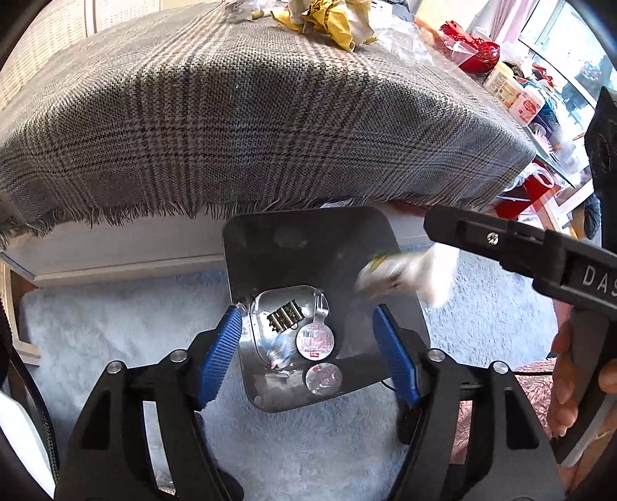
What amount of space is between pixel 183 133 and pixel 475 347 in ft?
2.412

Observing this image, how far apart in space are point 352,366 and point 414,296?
0.342ft

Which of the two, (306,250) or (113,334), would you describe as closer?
(306,250)

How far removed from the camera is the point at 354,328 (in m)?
0.215

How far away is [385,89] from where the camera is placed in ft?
0.475

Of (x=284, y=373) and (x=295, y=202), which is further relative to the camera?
(x=295, y=202)

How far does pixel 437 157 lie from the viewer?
9.14 inches

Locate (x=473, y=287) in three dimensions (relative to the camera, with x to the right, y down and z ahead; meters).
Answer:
(0.485, 0.115, 0.572)

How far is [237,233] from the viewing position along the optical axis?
0.228 metres

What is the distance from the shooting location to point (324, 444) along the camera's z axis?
0.331 metres

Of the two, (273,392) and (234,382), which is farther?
(234,382)

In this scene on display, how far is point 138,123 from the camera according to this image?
4.59 inches

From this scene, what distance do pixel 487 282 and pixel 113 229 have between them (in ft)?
3.031

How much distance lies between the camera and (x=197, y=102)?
0.401ft

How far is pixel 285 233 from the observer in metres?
0.240

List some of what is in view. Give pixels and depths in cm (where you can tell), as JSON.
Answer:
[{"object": "crumpled yellow wrapper", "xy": [331, 19]}, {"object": "black trash bin", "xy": [308, 246], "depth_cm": 24.1}, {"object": "grey plaid cloth", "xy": [251, 115], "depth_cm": 14.6}]

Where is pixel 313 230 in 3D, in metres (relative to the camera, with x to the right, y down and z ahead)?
(0.005, -0.019, 0.249)

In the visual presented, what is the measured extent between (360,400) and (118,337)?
0.487m
